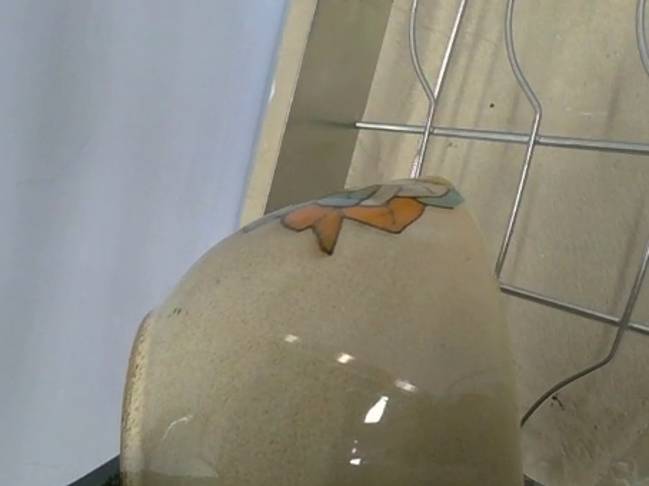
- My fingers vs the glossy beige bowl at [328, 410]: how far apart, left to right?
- That's 0.005m right.
